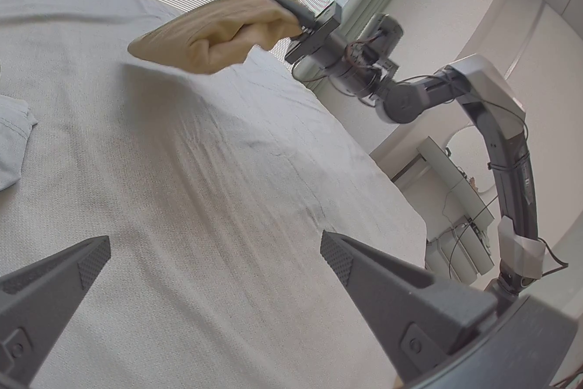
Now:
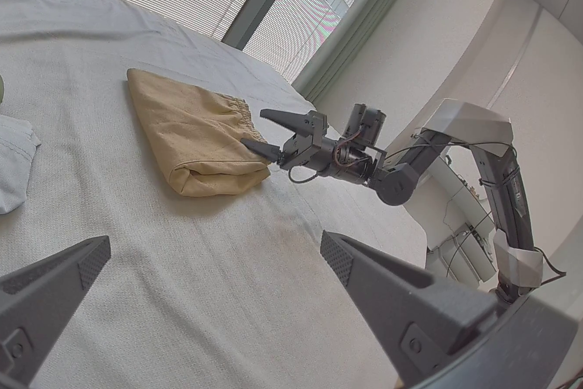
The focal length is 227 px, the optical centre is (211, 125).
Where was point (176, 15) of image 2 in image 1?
[175, 3]
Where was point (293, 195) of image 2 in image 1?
[294, 179]
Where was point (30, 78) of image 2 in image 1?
[27, 59]
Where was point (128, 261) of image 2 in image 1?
[126, 241]
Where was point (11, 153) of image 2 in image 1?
[6, 130]
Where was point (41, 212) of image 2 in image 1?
[36, 190]
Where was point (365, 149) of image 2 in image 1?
moved
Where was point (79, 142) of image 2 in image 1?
[77, 122]
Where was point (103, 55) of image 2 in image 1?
[102, 38]
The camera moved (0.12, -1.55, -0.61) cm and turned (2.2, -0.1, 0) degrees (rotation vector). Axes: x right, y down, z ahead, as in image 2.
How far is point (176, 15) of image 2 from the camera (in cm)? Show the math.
Match in image 1: (175, 3)
Lens distortion: too large to triangulate
Estimated depth ≈ 120.8 cm
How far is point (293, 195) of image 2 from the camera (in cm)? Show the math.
Match in image 1: (294, 179)
Lens distortion: small
Corrected for the turn = (294, 179) rotated by (-2.2, 0.1, 0) degrees = (295, 188)
Disparity in y = 188 - 195 = -7 px, too small to triangulate
Estimated depth ≈ 41.7 cm
